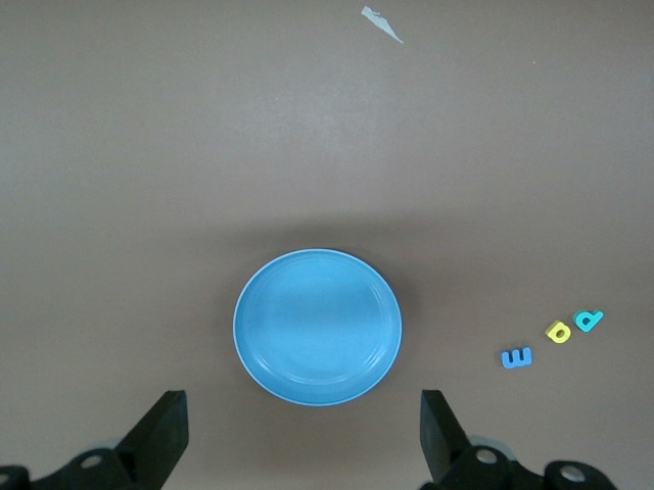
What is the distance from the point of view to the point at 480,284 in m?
0.477

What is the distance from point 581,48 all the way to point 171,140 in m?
0.462

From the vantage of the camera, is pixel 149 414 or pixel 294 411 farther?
pixel 294 411

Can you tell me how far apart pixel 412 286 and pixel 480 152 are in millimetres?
173

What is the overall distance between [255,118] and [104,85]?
0.555ft

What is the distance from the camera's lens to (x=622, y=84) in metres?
0.433

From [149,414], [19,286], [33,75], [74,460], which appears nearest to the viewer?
[74,460]

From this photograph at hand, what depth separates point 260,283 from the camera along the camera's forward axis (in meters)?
0.463

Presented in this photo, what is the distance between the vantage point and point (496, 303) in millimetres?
482

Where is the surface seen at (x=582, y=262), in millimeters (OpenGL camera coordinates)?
(304, -16, -473)

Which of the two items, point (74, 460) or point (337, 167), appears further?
point (337, 167)

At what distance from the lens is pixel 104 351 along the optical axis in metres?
0.492

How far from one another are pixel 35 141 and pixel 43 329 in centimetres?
22.6

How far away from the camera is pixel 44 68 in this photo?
42.7 centimetres

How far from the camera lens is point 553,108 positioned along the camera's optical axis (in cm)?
43.8

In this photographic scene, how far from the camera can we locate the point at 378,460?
1.722 ft

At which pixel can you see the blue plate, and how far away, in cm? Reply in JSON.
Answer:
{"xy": [316, 327], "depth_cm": 48.2}

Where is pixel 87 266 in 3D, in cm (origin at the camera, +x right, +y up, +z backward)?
(-29.1, -2.1, -47.1)
